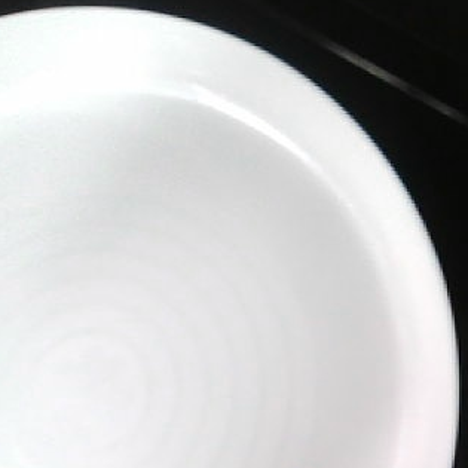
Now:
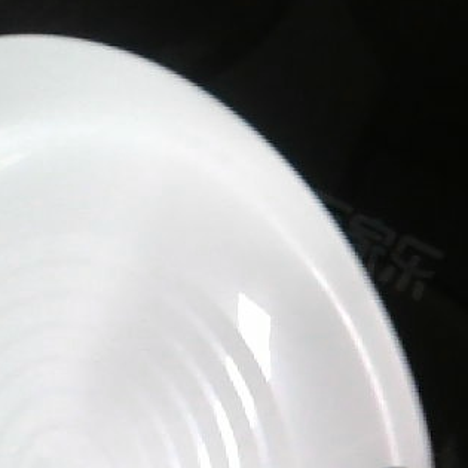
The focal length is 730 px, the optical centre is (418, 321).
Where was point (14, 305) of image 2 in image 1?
out of view
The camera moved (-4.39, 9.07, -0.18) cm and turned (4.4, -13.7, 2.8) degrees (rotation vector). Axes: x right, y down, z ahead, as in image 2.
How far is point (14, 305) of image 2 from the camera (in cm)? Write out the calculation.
In image 1: out of view, so can't triangulate
Estimated depth ~ 14.3 cm
